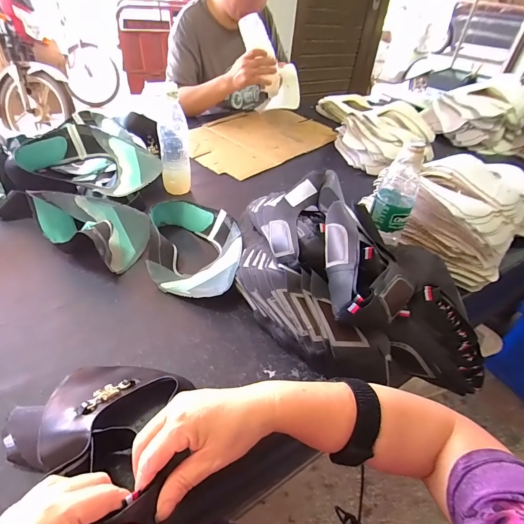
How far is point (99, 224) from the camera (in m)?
0.511
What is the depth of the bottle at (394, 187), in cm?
54.3
